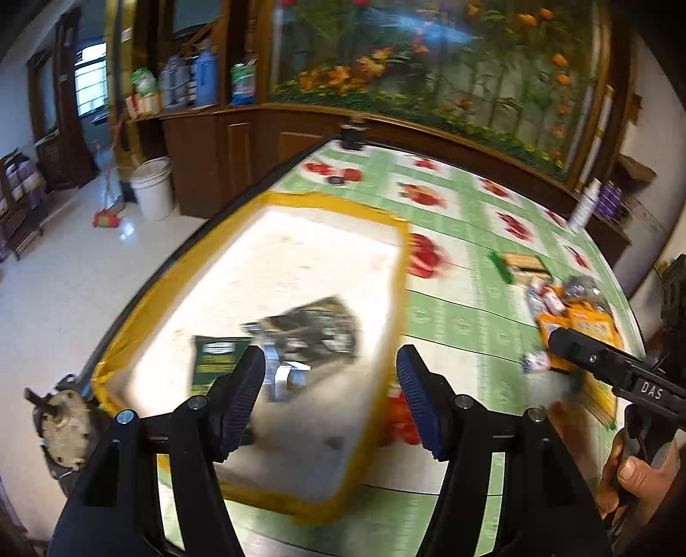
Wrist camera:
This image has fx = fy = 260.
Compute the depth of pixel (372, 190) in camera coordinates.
Looks like 423 mm.

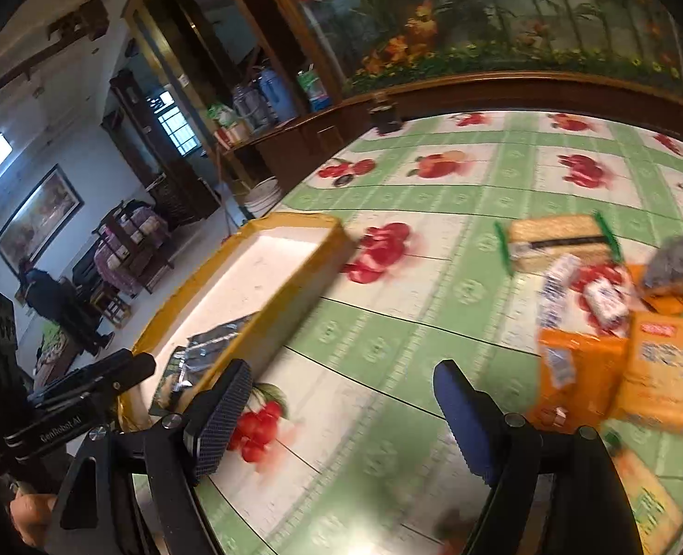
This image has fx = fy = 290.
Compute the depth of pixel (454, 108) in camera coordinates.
Looks like 988 mm.

